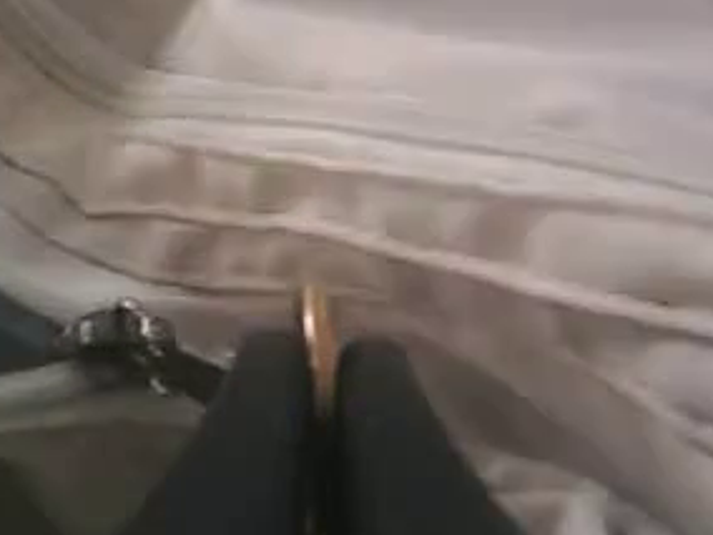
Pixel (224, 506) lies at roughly 8.7 centimetres from the camera.
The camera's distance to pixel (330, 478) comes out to 10.2 centimetres.
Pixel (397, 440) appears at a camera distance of 9.8 centimetres.
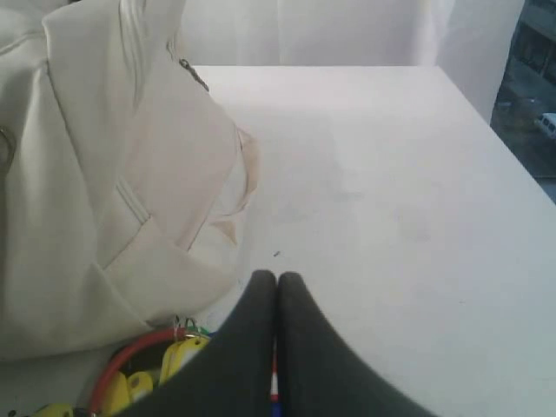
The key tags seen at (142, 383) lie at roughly 25.6 centimetres from the camera.
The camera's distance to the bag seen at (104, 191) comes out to 23.1 centimetres.
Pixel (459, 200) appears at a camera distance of 40.6 centimetres.
